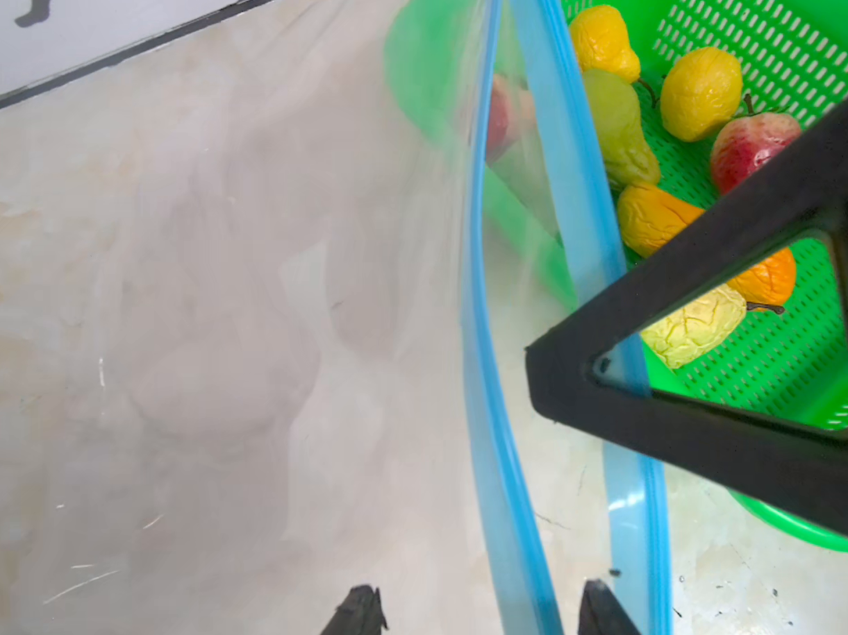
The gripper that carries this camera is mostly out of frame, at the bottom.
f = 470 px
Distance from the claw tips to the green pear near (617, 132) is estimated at 30 centimetres.
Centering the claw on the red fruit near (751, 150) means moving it 19 centimetres to the right and 6 centimetres up.
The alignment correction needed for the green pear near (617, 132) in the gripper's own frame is 10 centimetres to the right and 7 centimetres up.
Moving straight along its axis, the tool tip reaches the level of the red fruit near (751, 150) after 27 centimetres.
